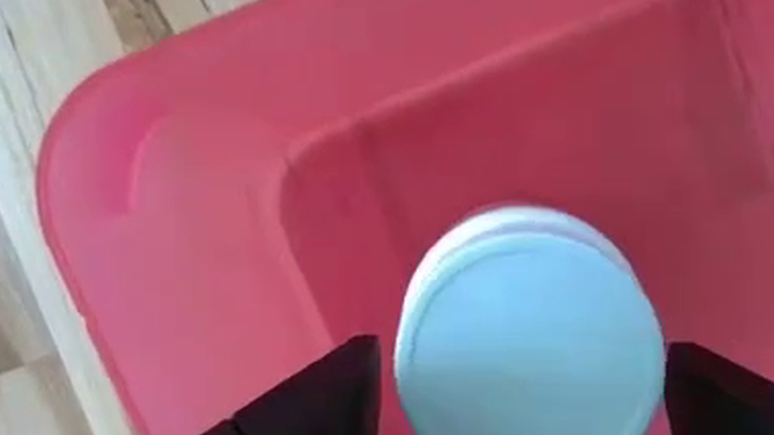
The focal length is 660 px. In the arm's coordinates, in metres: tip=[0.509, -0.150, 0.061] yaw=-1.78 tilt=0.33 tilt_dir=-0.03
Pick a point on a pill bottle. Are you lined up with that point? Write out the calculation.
Pill bottle: at (529, 378)
Where the gripper would land: (535, 376)
Offset right in the image: about -0.001 m
Offset up in the image: about 0.005 m
Image right, in the arm's axes = (cos(yaw), sin(yaw)) = (cos(-1.78), sin(-1.78)) = (-0.208, -0.978)
Image up, in the arm's axes = (-sin(yaw), cos(yaw)) = (0.978, -0.208)
Move = offset right * image right + offset up * image up = -0.001 * (-0.208, -0.978) + 0.005 * (0.978, -0.208) = (0.005, 0.000) m
New position = tip + move = (0.509, -0.150) + (0.005, 0.000) = (0.514, -0.150) m
Distance to move = sqrt(0.005^2 + 0.000^2) = 0.005 m
Lined up (within 0.02 m)? 0.005 < 0.02, so yes
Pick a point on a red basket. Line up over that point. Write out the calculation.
Red basket: at (184, 276)
Where the gripper would land: (535, 376)
Offset right in the image: about -0.065 m
Offset up in the image: about 0.017 m
Image right, in the arm's axes = (cos(yaw), sin(yaw)) = (cos(-1.78), sin(-1.78)) = (-0.208, -0.978)
Image up, in the arm's axes = (-sin(yaw), cos(yaw)) = (0.978, -0.208)
Move = offset right * image right + offset up * image up = -0.065 * (-0.208, -0.978) + 0.017 * (0.978, -0.208) = (0.030, 0.060) m
New position = tip + move = (0.509, -0.150) + (0.030, 0.060) = (0.539, -0.090) m
Distance to move = sqrt(0.030^2 + 0.060^2) = 0.067 m
Lined up to begin with (within 0.02 m)? 0.067 >= 0.02, so no
